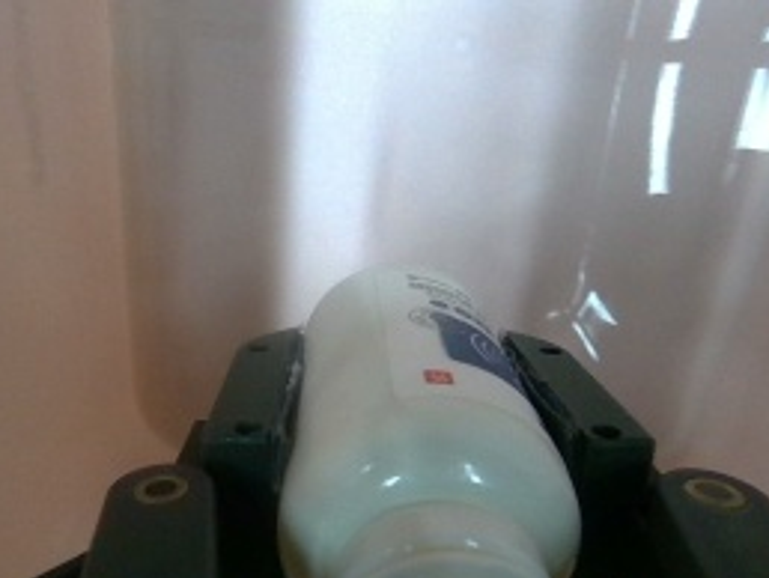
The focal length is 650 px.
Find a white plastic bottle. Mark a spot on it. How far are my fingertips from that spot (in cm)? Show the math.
Where the fingertips would meet: at (384, 394), depth ≈ 11.2 cm
White plastic bottle: at (427, 499), depth ≈ 6.6 cm
Ahead = object depth − fingertip depth = 6.6 − 11.2 = -4.6 cm
Right of the fingertips ≈ 0.1 cm
Down from the fingertips ≈ 0.8 cm
Distance = √(ahead² + right² + down²) = √((-4.6)² + 0.1² + 0.8²) = 4.7 cm
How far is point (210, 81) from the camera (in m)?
0.133
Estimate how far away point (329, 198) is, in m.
0.143
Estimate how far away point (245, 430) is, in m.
0.079
